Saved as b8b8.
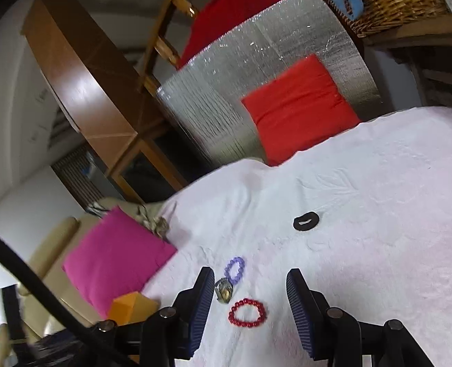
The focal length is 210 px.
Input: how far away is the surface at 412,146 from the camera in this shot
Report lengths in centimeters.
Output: 30.6 cm
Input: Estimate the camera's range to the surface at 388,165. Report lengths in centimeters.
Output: 31.8 cm
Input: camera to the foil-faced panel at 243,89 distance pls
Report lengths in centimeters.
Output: 93.7 cm
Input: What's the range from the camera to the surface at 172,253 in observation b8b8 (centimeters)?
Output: 68.2 cm
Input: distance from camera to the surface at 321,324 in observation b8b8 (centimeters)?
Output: 6.0 cm
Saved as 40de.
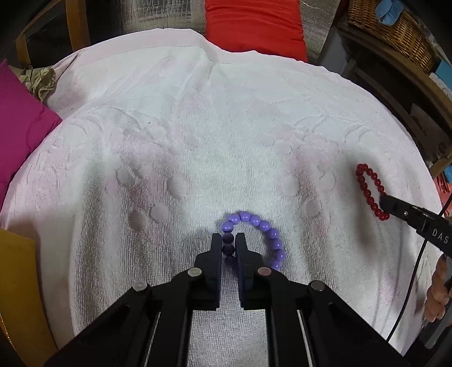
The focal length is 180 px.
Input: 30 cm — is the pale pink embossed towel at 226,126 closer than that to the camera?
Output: yes
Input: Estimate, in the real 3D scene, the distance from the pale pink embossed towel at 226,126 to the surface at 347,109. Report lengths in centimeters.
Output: 26.0 cm
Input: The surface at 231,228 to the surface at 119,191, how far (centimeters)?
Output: 9.9 cm
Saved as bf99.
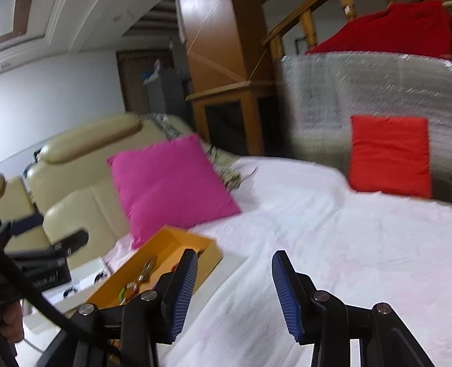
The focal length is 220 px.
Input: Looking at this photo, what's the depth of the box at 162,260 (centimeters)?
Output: 55.6 cm
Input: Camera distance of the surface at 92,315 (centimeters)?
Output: 6.0 cm
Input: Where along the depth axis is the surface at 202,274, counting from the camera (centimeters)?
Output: 45.9 cm
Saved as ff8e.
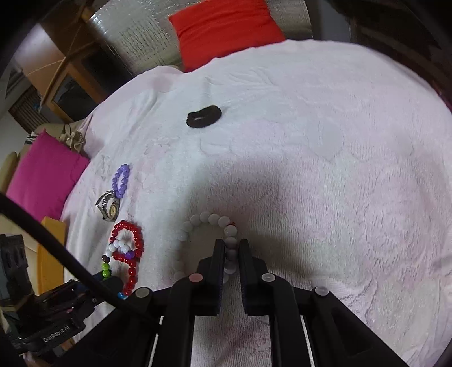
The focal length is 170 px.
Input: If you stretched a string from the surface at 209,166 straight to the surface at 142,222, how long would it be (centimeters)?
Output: 10.0 cm
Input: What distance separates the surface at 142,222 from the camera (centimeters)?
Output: 18.1 cm
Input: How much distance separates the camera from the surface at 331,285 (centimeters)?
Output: 9.4 cm
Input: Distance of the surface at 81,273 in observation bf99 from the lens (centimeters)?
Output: 53.9 cm
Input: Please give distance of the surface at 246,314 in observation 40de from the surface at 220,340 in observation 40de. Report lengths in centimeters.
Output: 2.8 cm
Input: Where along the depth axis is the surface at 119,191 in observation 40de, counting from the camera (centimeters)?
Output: 12.9 cm
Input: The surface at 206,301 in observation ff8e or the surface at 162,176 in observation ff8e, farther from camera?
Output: the surface at 162,176 in observation ff8e
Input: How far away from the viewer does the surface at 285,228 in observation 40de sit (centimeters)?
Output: 13.1 cm
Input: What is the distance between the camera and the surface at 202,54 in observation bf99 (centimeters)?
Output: 106.6 cm
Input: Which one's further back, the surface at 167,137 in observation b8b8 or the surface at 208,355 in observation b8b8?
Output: the surface at 167,137 in observation b8b8
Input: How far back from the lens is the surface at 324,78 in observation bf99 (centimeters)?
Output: 91.1 cm
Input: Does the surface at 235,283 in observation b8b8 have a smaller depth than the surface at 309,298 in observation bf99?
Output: no
